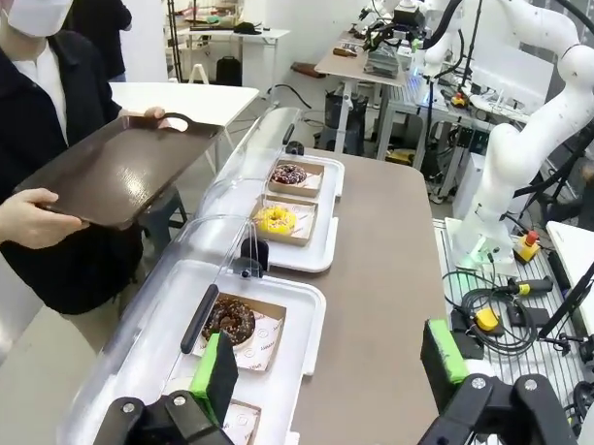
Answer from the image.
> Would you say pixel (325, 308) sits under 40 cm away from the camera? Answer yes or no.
no
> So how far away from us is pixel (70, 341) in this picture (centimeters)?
136.3 cm
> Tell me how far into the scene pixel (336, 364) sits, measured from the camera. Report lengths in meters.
0.573 m
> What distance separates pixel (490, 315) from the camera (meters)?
0.828 m
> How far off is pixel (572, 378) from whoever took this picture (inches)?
27.2 in
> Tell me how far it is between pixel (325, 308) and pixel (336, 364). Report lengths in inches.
4.9 in
